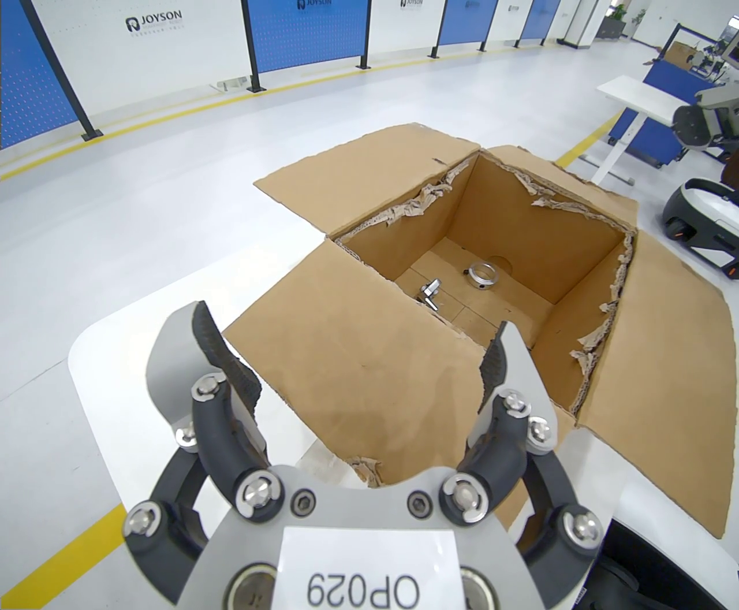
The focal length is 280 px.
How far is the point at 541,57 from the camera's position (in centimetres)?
410.6

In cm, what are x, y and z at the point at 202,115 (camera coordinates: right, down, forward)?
(-126.3, -158.5, 214.2)

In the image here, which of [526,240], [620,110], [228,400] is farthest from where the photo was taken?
[620,110]

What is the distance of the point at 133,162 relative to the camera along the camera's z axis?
5.607 feet

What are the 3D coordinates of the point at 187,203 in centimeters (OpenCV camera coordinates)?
(-96.2, -61.2, 151.8)

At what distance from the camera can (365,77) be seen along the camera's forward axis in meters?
2.88

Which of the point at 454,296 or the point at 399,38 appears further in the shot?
the point at 399,38

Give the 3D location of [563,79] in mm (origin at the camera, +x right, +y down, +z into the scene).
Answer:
(2842, -3232, 3537)

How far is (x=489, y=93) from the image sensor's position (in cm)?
290.6

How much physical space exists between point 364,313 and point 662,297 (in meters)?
0.29

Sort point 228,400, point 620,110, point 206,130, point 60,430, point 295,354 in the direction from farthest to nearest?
point 620,110 → point 206,130 → point 60,430 → point 295,354 → point 228,400

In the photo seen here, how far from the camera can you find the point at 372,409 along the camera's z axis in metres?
0.18

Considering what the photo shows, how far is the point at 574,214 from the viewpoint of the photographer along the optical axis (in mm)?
353

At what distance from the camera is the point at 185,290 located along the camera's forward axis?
39.1 centimetres

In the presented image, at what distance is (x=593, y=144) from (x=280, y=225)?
3.01 metres

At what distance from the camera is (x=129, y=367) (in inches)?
12.67

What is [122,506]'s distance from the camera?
0.79 m

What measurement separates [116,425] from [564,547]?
38.8cm

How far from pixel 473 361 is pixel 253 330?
16.3 cm

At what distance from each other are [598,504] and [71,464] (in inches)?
53.29

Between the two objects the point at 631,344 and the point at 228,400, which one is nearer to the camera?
the point at 228,400

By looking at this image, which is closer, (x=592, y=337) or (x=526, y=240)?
(x=592, y=337)

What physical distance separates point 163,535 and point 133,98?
3.08m
